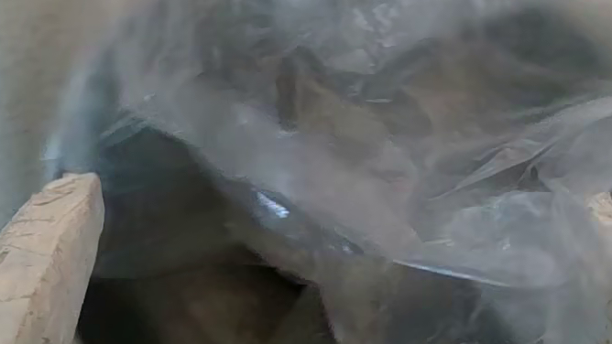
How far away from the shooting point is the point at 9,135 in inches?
8.55

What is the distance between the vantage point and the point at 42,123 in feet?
0.738

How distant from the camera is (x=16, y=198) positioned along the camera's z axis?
0.712ft

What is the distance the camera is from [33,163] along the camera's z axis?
0.223 meters

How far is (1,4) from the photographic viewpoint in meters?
0.214

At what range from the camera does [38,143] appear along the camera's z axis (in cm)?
22.4
